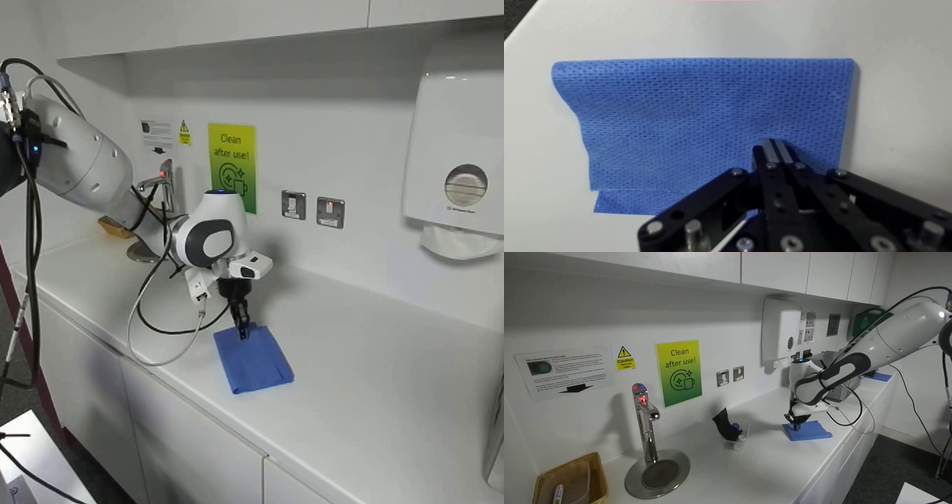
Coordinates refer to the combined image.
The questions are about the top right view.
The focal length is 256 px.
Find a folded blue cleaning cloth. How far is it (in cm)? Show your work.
Pixel: (679, 130)
Edges: (582, 138), (843, 132)
Size in the image = sqrt((843 - 582)**2 + (138 - 132)**2) = 261 px
Real size ~ 18.5 cm
Distance = focal length * real size / size in the image = 256 * 18.5 / 261 = 18.1 cm
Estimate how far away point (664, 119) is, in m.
0.177
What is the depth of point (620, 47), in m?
0.172
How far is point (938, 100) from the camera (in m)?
0.171
